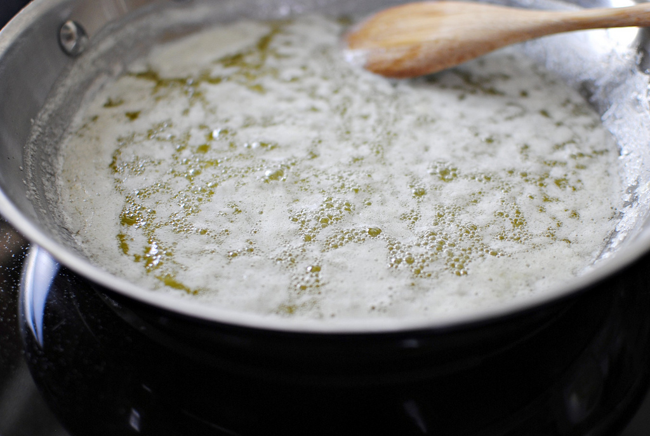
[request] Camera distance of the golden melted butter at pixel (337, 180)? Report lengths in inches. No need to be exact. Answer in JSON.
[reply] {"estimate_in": 11}
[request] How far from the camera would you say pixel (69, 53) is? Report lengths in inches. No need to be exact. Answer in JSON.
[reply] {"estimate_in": 13}
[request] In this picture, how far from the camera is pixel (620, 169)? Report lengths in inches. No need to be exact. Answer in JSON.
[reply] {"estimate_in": 12}
